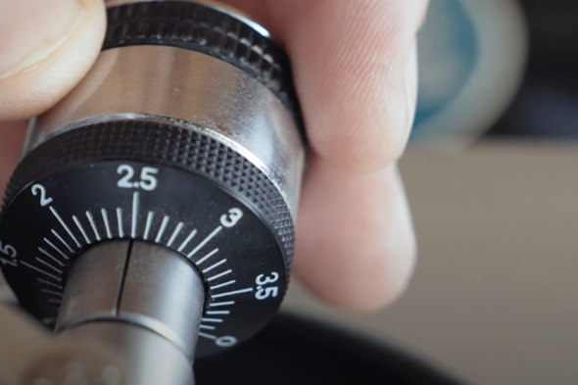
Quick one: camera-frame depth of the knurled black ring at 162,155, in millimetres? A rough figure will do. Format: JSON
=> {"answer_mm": 115}
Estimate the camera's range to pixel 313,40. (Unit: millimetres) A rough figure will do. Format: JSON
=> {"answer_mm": 144}
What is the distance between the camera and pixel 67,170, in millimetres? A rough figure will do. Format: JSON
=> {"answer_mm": 116}
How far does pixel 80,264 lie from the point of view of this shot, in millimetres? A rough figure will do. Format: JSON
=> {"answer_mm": 119}
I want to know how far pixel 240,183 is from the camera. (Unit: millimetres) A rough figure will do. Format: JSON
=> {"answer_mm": 117}
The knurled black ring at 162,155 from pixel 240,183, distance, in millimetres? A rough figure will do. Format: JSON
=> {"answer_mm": 8}
